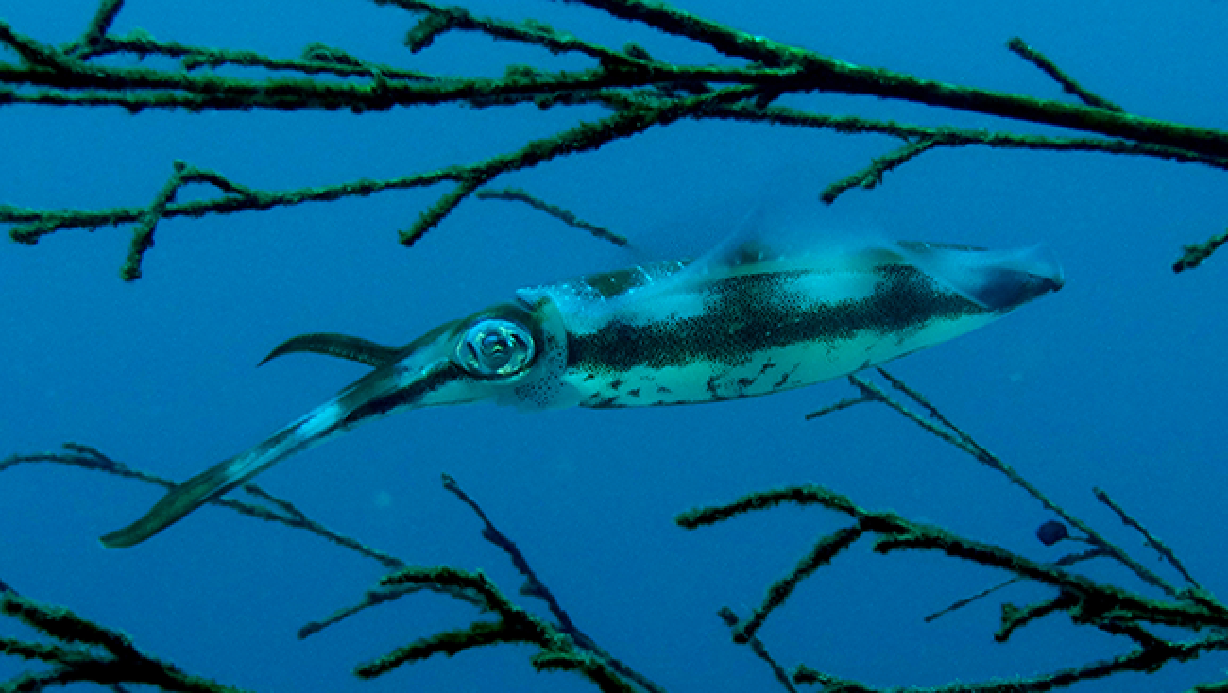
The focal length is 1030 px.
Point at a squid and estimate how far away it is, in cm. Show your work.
Pixel: (654, 342)
Endpoints: (102, 539), (1055, 259)
Apparent span = sqrt((1055 - 102)^2 + (539 - 259)^2) = 993 px
Real span ≈ 24.0 cm
Depth = focal length * real span / apparent span = 1030 * 24.0 / 993 = 24.9 cm
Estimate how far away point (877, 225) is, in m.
0.259
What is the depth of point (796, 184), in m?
0.250
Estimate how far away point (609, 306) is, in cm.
24.6
